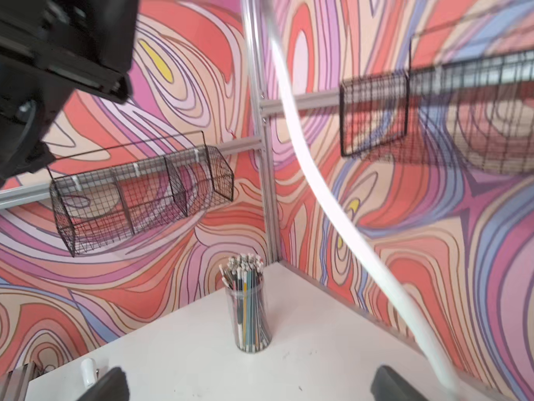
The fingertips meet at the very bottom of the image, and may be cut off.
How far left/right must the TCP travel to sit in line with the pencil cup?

Left by 0.7cm.

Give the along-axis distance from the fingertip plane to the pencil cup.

34.4cm.

